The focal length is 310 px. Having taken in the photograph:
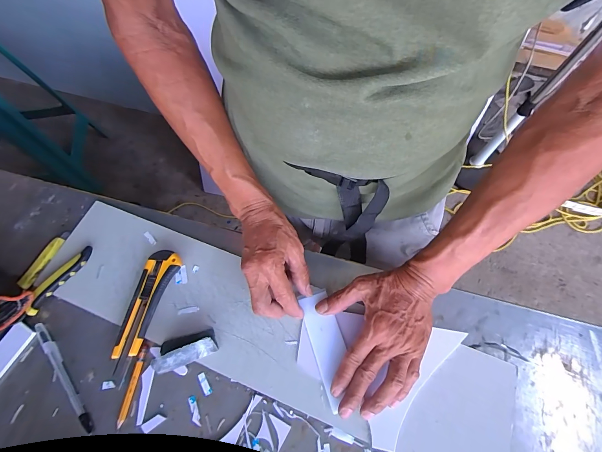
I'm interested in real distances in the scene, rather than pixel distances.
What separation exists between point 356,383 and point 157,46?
419mm

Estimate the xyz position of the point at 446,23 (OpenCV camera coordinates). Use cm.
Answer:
(9.4, -13.1, 19.9)

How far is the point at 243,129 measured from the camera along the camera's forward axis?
37.0 cm

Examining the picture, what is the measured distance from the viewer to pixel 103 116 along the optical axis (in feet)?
4.650

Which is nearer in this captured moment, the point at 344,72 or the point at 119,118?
the point at 344,72

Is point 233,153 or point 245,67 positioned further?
point 233,153

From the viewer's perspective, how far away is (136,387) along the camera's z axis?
0.363 meters

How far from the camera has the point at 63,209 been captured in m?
0.464

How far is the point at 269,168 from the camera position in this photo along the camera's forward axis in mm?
384

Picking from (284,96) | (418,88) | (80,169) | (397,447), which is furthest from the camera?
(80,169)

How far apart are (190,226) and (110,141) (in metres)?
1.242

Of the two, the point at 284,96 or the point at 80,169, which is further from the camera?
the point at 80,169

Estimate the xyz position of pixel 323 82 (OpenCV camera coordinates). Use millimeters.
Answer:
(17, -106, 228)

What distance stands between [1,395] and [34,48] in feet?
4.510

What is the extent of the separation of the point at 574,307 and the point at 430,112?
132.7 cm

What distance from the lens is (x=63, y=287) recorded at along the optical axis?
406 millimetres

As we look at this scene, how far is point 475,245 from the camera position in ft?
1.076

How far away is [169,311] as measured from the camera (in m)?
0.398

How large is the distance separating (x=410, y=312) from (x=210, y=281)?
0.254 metres

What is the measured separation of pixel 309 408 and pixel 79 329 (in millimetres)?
306

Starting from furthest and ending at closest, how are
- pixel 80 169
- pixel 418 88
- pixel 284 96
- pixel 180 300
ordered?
pixel 80 169
pixel 180 300
pixel 284 96
pixel 418 88

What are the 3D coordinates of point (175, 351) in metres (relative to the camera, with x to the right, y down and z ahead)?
(-0.145, 0.144, 0.356)

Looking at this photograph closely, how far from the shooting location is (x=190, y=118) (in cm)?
35.1
